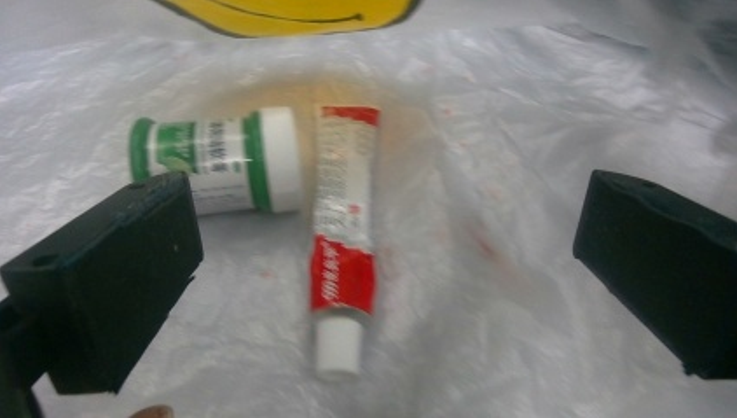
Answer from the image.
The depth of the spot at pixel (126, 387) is 11 centimetres.
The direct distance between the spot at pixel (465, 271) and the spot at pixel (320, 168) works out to 7 centimetres.
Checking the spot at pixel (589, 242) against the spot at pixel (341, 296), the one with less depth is the spot at pixel (589, 242).
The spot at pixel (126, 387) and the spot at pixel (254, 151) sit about 8 centimetres from each other.
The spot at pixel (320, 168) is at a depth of 16 centimetres.
